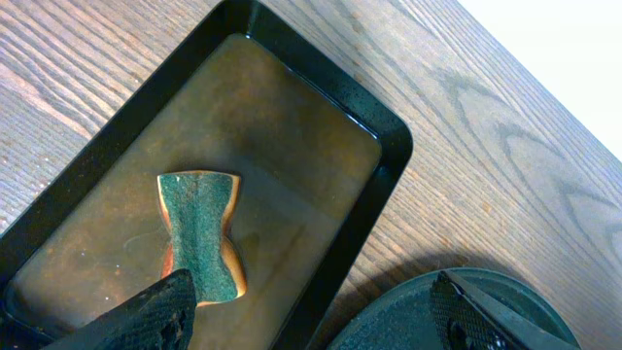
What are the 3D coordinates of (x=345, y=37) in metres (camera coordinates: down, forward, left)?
(-0.134, 0.305, -0.030)

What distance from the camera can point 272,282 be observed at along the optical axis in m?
0.249

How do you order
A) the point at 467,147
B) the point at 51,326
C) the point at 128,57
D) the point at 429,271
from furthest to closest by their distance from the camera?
1. the point at 467,147
2. the point at 429,271
3. the point at 128,57
4. the point at 51,326

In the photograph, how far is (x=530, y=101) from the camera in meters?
0.385

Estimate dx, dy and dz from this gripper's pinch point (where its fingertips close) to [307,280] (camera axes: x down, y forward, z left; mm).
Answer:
(52, 163, 5)

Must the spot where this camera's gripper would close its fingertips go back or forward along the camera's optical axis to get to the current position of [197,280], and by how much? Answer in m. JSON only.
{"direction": "forward", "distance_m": 0.106}

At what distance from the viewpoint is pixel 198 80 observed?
0.248 metres

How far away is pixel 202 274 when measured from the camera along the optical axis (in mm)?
202

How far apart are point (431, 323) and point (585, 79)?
0.333 m

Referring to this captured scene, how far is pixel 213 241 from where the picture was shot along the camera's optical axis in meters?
0.207

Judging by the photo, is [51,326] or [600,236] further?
[600,236]

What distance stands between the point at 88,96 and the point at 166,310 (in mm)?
210

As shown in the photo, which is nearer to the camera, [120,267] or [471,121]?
[120,267]

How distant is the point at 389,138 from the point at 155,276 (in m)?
0.215

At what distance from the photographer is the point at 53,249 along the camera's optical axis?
0.668 feet

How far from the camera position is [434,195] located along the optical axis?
1.042ft

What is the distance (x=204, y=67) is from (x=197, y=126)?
0.161 feet

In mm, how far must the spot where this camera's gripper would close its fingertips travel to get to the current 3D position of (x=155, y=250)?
172

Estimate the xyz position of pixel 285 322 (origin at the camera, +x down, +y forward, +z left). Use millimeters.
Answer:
(116, 248, 23)

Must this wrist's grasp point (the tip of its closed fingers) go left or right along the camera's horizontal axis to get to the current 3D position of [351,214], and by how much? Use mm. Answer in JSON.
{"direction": "right", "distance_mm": 33}

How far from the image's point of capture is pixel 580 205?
0.395m

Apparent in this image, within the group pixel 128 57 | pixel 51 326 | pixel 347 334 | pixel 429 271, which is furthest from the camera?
pixel 429 271

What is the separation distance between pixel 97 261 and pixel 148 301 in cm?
17.7

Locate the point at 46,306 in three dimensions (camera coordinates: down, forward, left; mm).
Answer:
(83, 199, 171)

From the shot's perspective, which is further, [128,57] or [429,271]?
[429,271]

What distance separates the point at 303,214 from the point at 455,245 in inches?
6.52

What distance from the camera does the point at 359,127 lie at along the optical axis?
0.953 ft
